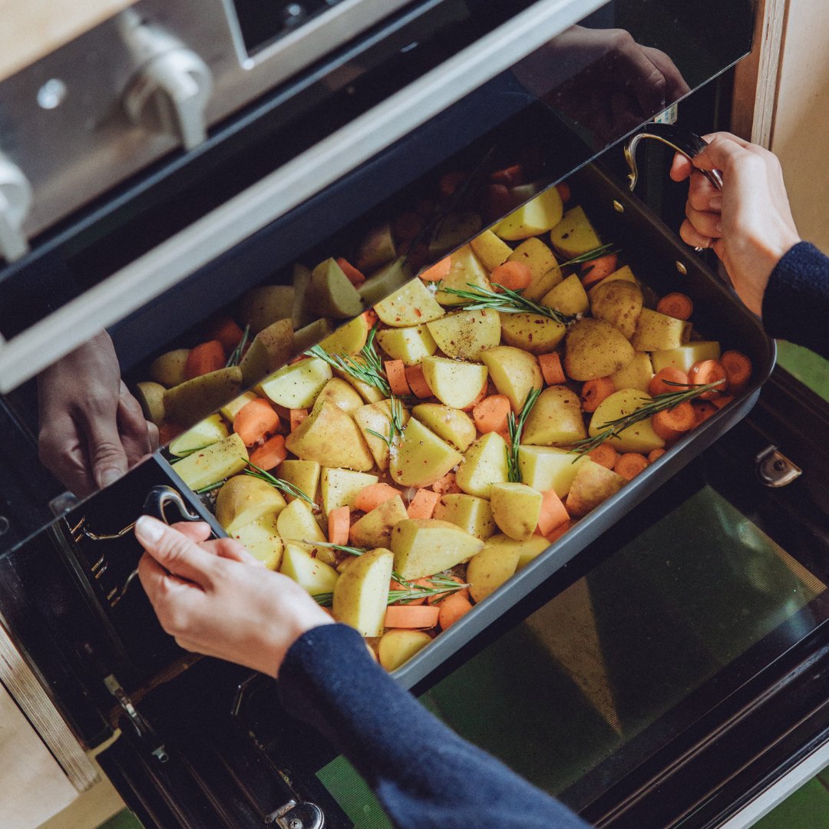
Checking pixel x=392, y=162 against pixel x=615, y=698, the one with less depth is pixel x=392, y=162.
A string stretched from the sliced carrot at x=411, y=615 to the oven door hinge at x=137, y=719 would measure 21.5cm.
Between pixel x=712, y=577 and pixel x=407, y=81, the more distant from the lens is pixel x=712, y=577.
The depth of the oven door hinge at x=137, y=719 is 97.0cm.
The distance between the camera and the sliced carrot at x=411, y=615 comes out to 94.2cm.
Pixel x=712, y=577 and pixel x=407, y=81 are 48.6cm apart.
